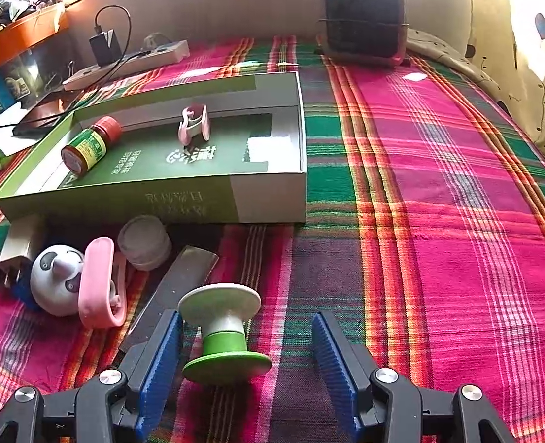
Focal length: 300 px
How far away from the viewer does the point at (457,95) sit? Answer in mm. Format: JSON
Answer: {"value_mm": 295}
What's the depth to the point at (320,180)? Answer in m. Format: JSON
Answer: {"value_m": 0.193}
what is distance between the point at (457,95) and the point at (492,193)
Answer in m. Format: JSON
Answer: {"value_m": 0.190}
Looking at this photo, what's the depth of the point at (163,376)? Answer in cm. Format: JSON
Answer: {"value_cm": 8.2}
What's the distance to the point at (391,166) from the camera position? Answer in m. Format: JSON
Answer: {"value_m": 0.200}
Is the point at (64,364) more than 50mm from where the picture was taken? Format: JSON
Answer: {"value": true}
